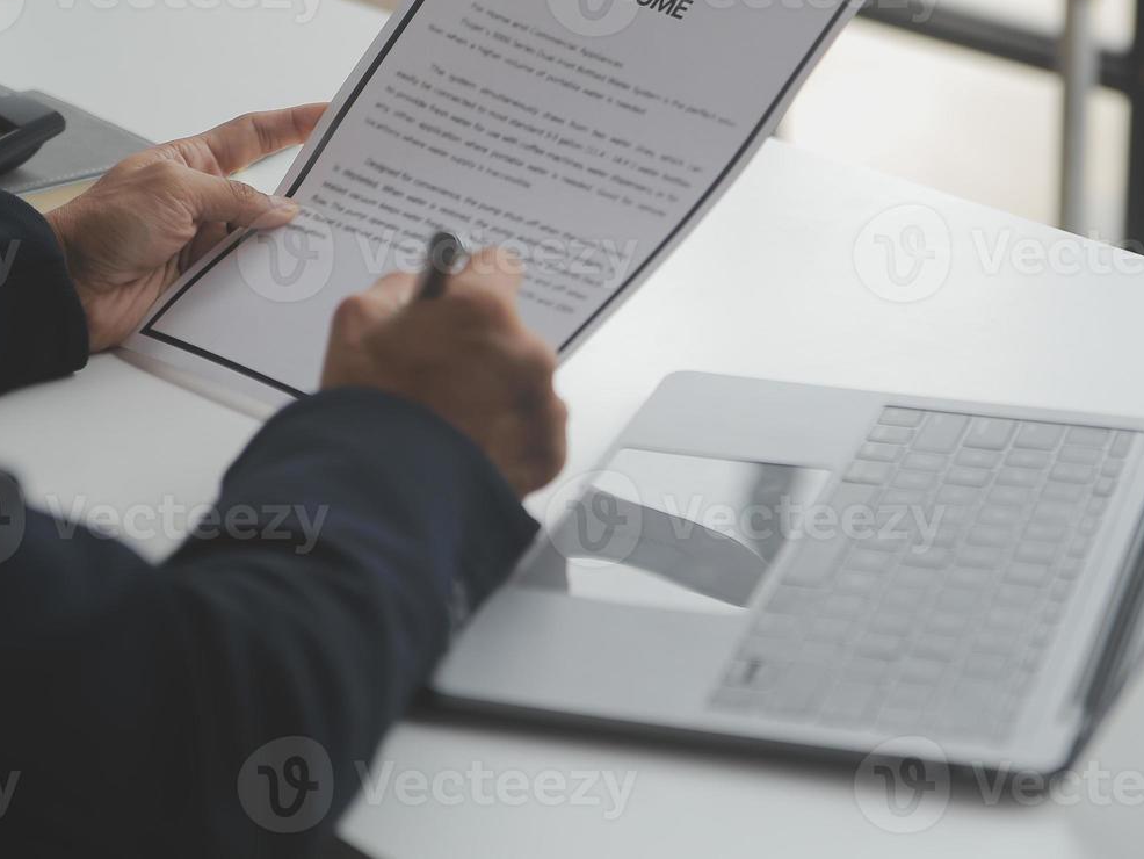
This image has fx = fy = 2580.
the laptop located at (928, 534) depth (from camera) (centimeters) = 97.4
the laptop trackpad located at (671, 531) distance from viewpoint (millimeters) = 997
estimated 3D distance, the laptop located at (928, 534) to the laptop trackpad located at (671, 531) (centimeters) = 10.0
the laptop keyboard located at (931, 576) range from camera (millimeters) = 949
